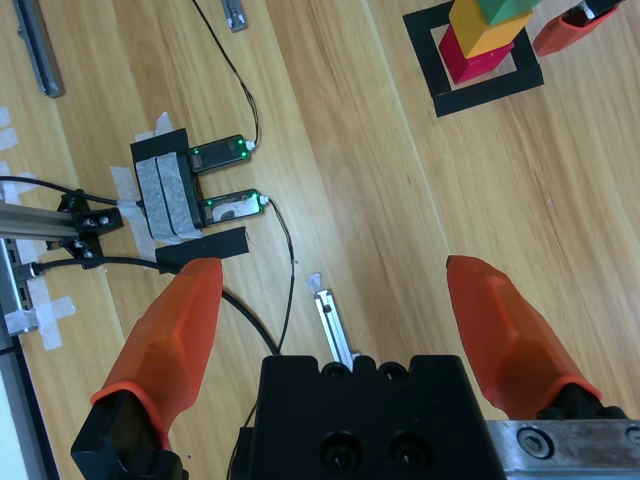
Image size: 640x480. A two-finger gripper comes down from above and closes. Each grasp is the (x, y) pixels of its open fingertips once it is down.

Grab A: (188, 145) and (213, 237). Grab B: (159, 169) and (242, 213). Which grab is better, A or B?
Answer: A

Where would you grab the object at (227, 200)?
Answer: [[183, 146], [211, 238]]

